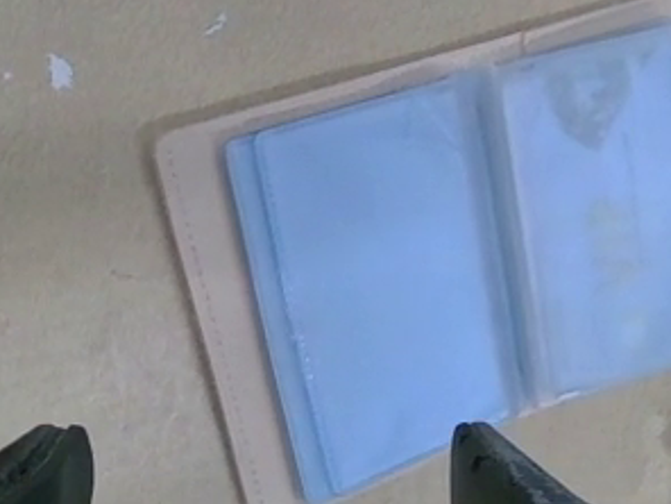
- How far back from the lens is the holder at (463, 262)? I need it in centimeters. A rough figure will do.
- 25 centimeters
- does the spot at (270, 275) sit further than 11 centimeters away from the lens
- Yes
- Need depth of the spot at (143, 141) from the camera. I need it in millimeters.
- 219 millimeters
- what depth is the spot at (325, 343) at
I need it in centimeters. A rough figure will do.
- 24 centimeters
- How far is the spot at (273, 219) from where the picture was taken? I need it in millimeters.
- 227 millimeters
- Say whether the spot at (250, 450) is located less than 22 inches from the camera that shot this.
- Yes
